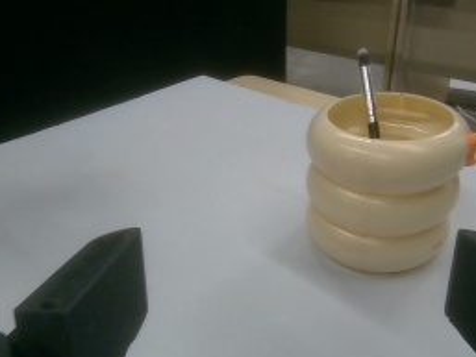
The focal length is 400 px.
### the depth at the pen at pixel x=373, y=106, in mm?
274 mm

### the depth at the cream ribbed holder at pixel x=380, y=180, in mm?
227 mm

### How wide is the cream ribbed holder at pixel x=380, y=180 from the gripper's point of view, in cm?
9.2 cm

